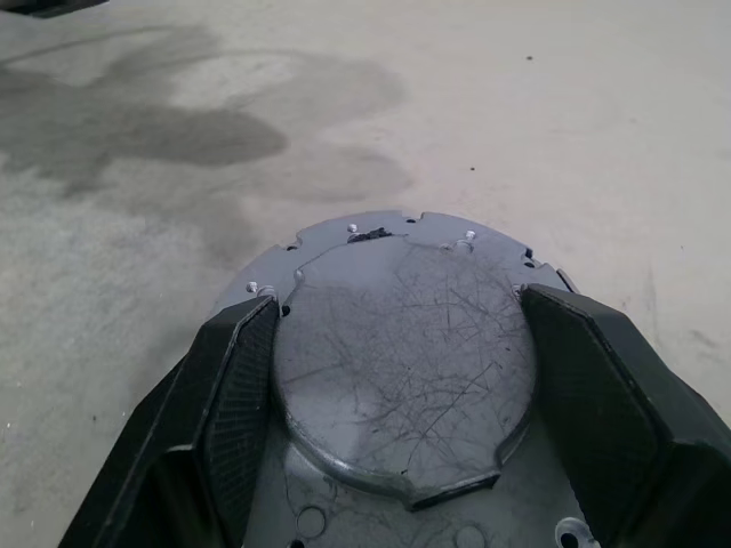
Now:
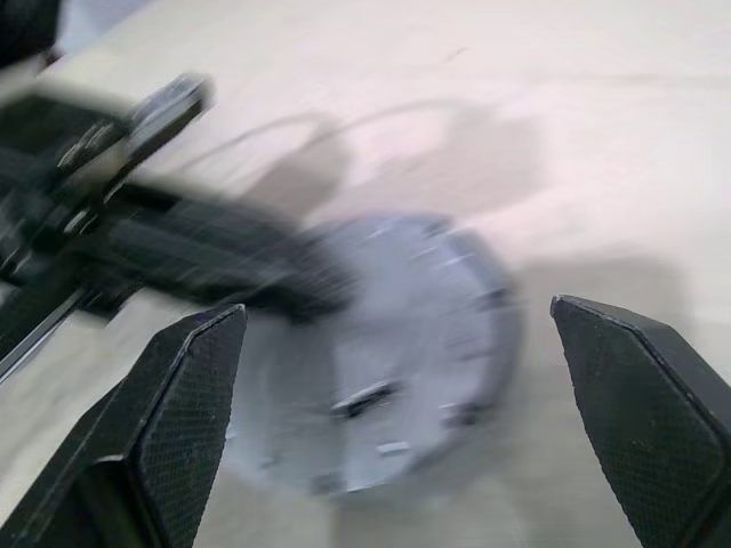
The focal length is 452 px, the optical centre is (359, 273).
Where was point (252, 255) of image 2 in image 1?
moved
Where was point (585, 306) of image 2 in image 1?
on the gripper
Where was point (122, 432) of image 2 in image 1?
on the gripper
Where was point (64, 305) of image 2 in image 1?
moved
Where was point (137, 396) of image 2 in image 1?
on the gripper
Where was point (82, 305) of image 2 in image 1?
moved
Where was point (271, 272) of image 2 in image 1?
moved
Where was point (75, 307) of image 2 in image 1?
moved
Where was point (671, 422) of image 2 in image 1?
on the gripper
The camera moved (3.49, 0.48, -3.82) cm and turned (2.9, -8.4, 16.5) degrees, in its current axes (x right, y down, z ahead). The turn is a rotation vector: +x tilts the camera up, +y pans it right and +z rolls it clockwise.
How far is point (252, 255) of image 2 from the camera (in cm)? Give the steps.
Same point in image 1: it moved, so can't triangulate
Depth: about 11.8 cm
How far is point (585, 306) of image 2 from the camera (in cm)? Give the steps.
Same point in image 1: it moves with the camera, so can't triangulate
Depth: about 8.7 cm
